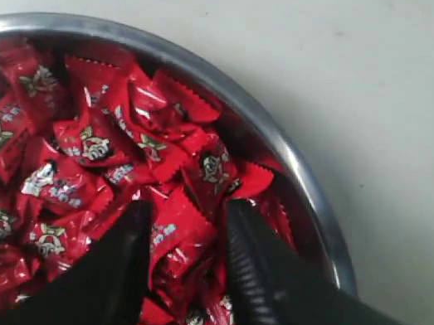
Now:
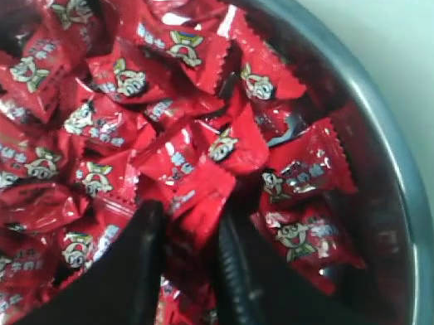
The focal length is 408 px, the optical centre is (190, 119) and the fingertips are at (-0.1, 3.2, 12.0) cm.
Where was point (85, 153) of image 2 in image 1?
[40, 216]
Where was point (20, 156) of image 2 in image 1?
out of view
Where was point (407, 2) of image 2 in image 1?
[329, 75]
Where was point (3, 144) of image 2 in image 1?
out of view
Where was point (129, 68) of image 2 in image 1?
[95, 135]
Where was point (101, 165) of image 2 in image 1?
[55, 226]
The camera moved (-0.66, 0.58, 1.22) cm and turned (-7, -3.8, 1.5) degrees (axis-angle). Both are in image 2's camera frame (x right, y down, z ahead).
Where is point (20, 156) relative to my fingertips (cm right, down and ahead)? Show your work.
In image 1: out of view, so can't triangulate
Depth by eye ≈ 15.5 cm
Right of the camera = (x - centre x) * depth / focal length = (20 - 190) * 15.5 / 408 = -6.5 cm
Down from the camera = (y - centre y) * depth / focal length = (156 - 119) * 15.5 / 408 = 1.4 cm
Offset = (right, down, depth) - fingertips = (-6.5, 1.4, 15.5) - (-0.1, 3.2, 12.0) = (-6.4, -1.8, 3.5) cm
Would closing now pinch that exact spot? no
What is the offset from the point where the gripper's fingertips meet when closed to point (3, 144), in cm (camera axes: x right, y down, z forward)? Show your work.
In image 1: out of view, so can't triangulate
Depth by eye ≈ 15.2 cm
Right of the camera = (x - centre x) * depth / focal length = (3 - 190) * 15.2 / 408 = -7.0 cm
Down from the camera = (y - centre y) * depth / focal length = (144 - 119) * 15.2 / 408 = 0.9 cm
Offset = (right, down, depth) - fingertips = (-7.0, 0.9, 15.2) - (-0.1, 3.2, 12.0) = (-6.9, -2.3, 3.2) cm
Would closing now pinch that exact spot? no
